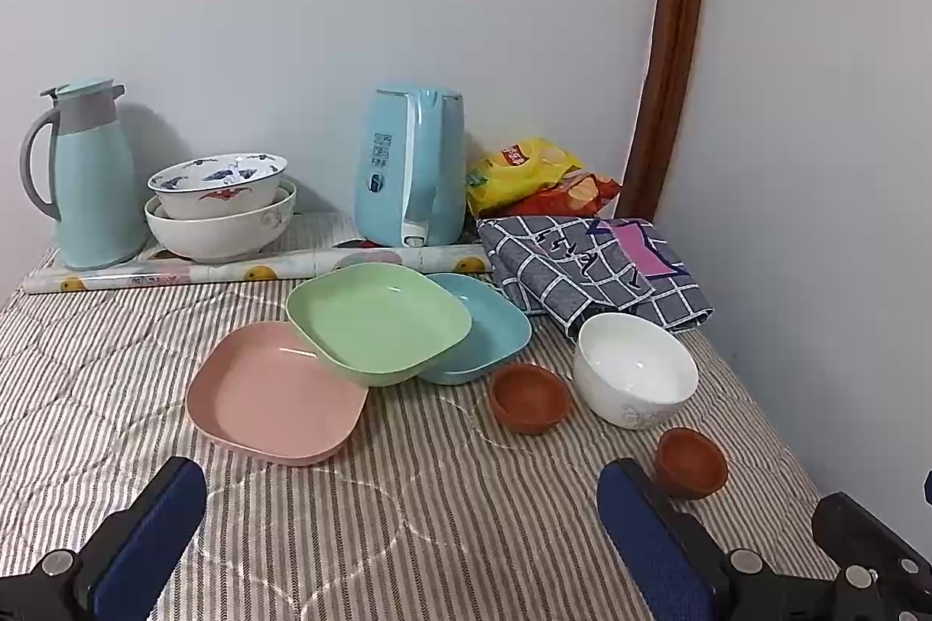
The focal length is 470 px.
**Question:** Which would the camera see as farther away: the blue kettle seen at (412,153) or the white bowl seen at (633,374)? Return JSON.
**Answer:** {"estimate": "blue kettle"}

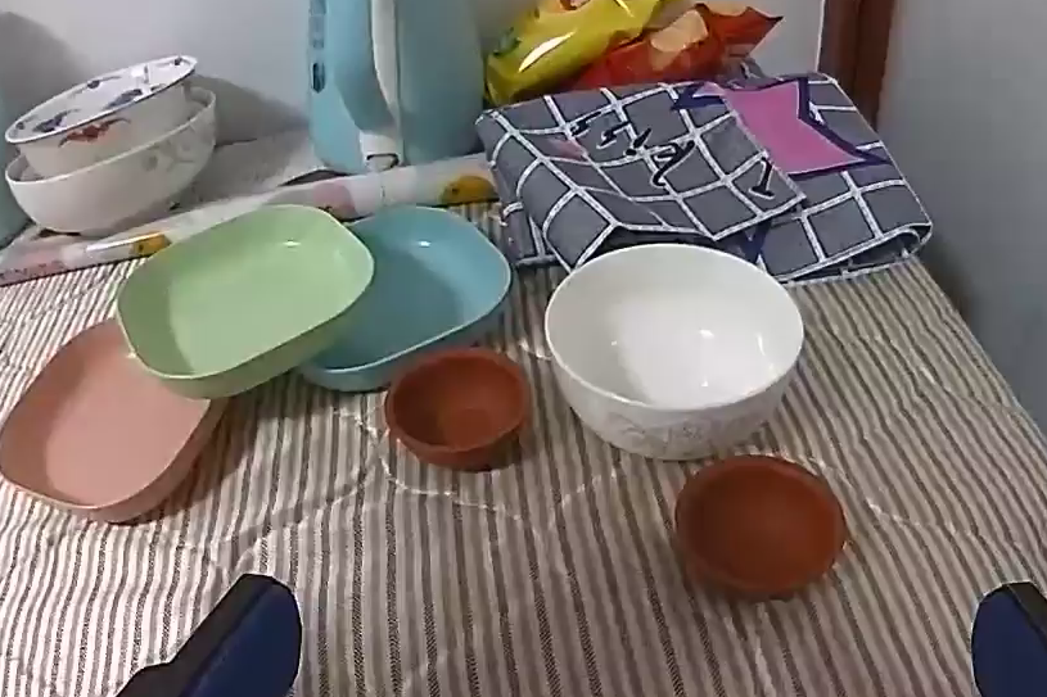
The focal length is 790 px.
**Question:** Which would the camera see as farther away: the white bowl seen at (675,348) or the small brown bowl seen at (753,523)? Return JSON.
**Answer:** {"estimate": "white bowl"}

